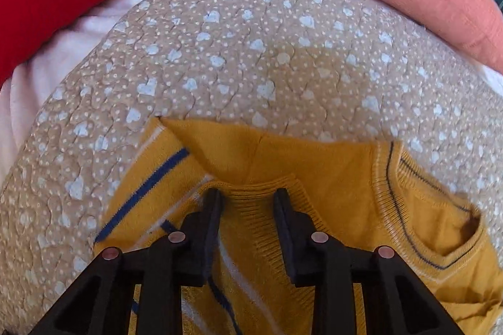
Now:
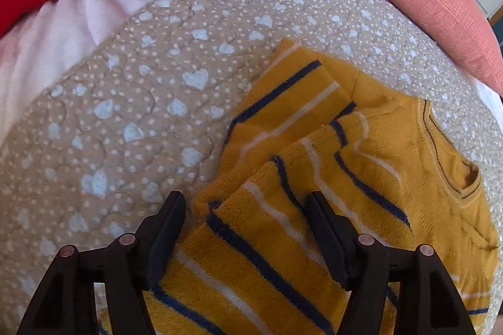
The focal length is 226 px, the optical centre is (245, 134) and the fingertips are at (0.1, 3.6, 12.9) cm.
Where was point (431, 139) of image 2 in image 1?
[396, 207]
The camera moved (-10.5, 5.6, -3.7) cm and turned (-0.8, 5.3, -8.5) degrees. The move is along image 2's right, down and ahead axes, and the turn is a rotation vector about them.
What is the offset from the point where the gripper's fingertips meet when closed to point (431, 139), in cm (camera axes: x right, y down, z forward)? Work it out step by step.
In image 1: (396, 207)
Lens distortion: too large to triangulate
Depth by eye ≈ 15.4 cm
Right of the camera ≈ 17.0 cm
Down from the camera ≈ 0.4 cm
Offset = (right, down, depth) - fingertips = (17.0, 0.4, 15.4) - (0.1, 3.6, 12.9) = (16.9, -3.2, 2.5) cm
If I closed now, would that point be between the fingertips? no
